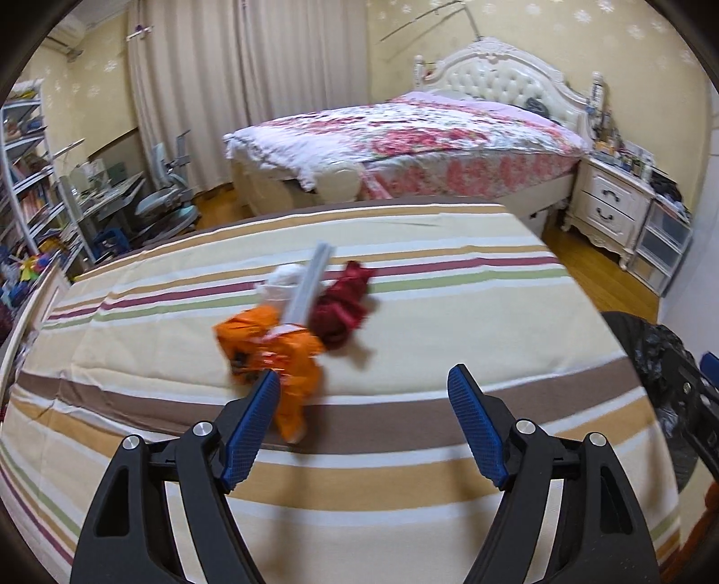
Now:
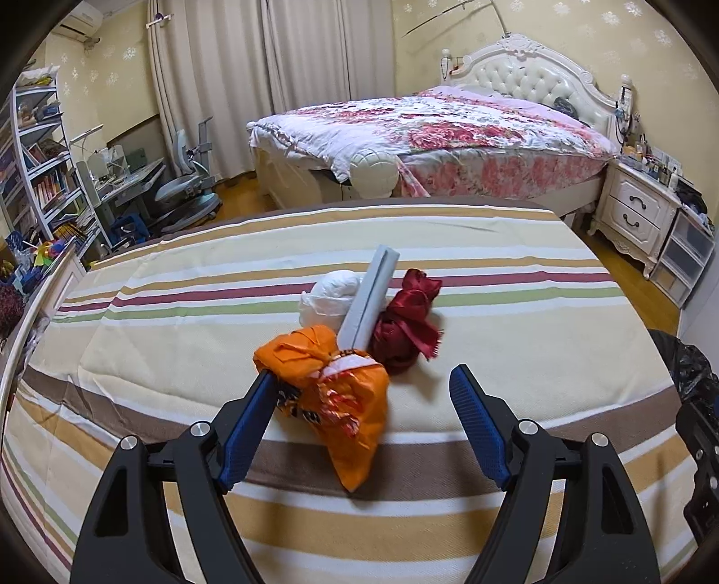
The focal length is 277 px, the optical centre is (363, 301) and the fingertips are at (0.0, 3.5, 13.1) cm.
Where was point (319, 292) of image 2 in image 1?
[270, 282]
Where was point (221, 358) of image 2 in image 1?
[196, 345]
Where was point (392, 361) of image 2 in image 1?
[329, 336]
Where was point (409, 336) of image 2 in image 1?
[339, 313]
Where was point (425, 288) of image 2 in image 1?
[360, 276]
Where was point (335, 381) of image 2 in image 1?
[271, 343]
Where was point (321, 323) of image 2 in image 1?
[272, 307]
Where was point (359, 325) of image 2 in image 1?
[299, 306]
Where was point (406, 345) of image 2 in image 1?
[337, 321]
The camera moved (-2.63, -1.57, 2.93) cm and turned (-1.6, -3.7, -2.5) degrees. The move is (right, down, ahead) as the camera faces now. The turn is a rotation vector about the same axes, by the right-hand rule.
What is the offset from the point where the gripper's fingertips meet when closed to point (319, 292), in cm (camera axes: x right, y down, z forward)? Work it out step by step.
In image 1: (270, 282)
Lens distortion: too large to triangulate
Estimated depth ≈ 15.9 cm
Right of the camera = (x - centre x) × depth / focal length = (319 - 363) × 15.9 / 277 = -2.5 cm
Down from the camera = (y - centre y) × depth / focal length = (292 - 301) × 15.9 / 277 = -0.5 cm
From the fingertips = (right, down, depth) - fingertips = (-2.5, -0.5, 15.9) - (0.0, 3.5, 13.1) = (-2.5, -4.0, 2.8) cm
Would closing now pinch that exact spot? no
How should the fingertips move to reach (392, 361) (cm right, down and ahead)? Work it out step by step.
In image 1: (329, 336)
Lens distortion: small
Without the rotation = (329, 336) rotated by (1.6, 3.7, 2.5) degrees = (346, 327)
Disparity in x = 346 - 392 = -46 px
Pixels from centre = 346 - 363 = -17 px
Depth = (focal length × move right - pixels from centre × move ahead) / disparity = (277 × (-2.63) - (-17) × 2.93) / (-46) = (-728.51 - (-49.81)) / (-46) = -678.7 / (-46) = 14.8 cm
Right of the camera = (x - centre x) × depth / focal length = (392 - 363) × 14.8 / 277 = 1.5 cm
Down from the camera = (y - centre y) × depth / focal length = (361 - 301) × 14.8 / 277 = 3.2 cm
From the fingertips = (right, down, depth) - fingertips = (1.5, 3.2, 14.8) - (0.0, 3.5, 13.1) = (1.5, -0.3, 1.7) cm
Would closing now pinch that exact spot? no
